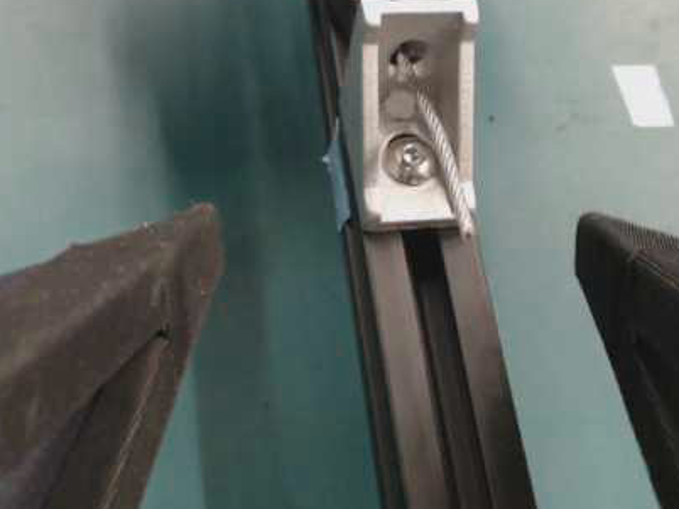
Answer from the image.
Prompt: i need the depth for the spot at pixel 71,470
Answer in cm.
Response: 13.2 centimetres

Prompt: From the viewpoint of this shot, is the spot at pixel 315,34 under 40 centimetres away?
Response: Yes

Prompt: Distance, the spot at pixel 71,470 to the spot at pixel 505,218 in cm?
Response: 12.0 centimetres

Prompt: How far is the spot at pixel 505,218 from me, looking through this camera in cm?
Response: 22.5 centimetres

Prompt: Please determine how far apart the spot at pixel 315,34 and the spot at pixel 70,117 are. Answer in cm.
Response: 5.4 centimetres

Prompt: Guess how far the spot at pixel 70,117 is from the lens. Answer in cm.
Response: 22.3 centimetres

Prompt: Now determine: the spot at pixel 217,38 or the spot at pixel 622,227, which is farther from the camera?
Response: The spot at pixel 217,38

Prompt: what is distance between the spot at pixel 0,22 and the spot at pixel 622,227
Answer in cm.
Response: 14.8 centimetres

